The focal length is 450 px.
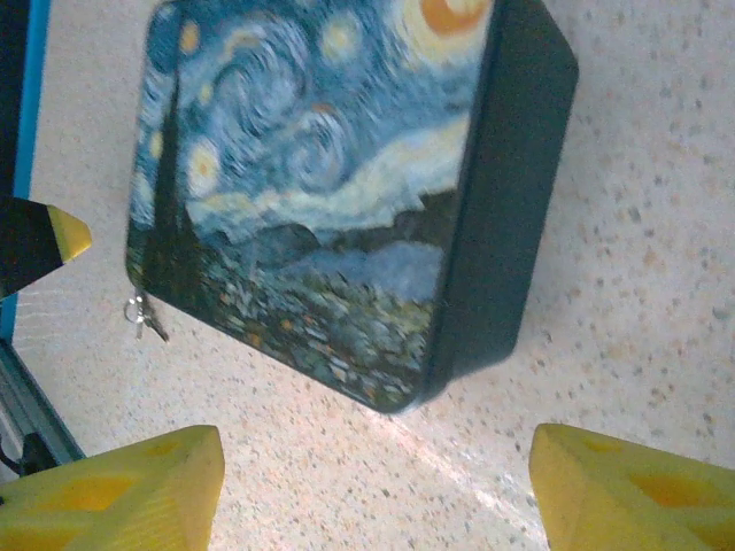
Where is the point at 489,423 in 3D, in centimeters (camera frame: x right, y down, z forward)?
(4.9, 5.8, 18.3)

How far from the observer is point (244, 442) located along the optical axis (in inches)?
11.10

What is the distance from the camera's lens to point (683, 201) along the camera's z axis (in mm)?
143

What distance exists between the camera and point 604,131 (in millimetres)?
157

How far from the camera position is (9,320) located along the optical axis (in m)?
0.63

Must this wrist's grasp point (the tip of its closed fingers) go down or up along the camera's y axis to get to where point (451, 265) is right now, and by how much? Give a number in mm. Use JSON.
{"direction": "up", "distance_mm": 38}

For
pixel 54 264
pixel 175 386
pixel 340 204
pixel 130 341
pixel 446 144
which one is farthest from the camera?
pixel 130 341

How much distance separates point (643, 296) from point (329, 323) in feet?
0.35

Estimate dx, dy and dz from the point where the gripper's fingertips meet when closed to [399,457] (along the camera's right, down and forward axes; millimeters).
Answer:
(13, 49, 118)

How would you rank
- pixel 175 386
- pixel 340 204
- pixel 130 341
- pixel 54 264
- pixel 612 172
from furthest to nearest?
pixel 130 341
pixel 175 386
pixel 54 264
pixel 612 172
pixel 340 204

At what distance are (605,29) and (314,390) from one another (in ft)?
0.68

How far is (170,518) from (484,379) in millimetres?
138

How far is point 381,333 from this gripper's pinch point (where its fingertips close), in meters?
0.04

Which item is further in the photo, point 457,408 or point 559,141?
point 457,408

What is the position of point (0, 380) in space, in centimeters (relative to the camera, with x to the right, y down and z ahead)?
(-50.1, 13.7, 60.5)

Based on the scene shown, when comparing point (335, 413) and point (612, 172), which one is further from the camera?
point (335, 413)

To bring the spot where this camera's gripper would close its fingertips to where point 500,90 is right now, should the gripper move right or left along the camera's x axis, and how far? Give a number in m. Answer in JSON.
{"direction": "right", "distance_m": 0.031}

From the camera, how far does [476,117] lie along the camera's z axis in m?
0.11

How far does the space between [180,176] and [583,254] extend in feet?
0.53

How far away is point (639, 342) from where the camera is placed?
0.495ft

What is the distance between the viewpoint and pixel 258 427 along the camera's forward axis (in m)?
0.27

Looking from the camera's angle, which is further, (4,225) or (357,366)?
(4,225)

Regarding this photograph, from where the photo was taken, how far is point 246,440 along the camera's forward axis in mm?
280

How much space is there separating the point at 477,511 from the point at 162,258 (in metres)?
0.17

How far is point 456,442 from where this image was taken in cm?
19.3

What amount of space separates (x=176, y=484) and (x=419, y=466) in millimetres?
150

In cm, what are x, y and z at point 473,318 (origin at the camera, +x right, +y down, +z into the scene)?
(3.0, 1.1, 13.1)
